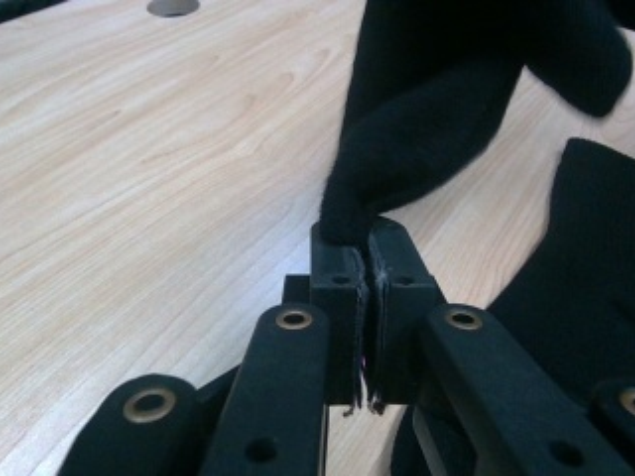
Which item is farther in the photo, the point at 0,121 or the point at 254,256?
the point at 0,121

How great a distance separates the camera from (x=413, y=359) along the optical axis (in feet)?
0.261

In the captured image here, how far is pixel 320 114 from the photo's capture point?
30.3cm

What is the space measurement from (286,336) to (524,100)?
0.326 m

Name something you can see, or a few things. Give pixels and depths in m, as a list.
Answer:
- flat sock (616,268): 0.219 m

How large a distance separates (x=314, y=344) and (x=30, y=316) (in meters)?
0.187

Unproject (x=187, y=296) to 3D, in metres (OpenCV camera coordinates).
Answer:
(-0.063, 0.028, 0.206)

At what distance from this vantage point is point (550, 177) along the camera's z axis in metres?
0.269

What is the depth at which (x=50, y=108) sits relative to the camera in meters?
0.302

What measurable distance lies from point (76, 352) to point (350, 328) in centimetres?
15.8

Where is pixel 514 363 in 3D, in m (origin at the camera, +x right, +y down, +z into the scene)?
(0.028, 0.018, 0.062)

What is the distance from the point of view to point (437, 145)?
0.353 ft

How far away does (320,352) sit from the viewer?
0.064m

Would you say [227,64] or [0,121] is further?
[227,64]

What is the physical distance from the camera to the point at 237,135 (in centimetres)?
28.5

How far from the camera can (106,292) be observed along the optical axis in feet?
0.677

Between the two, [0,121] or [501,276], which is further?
[0,121]
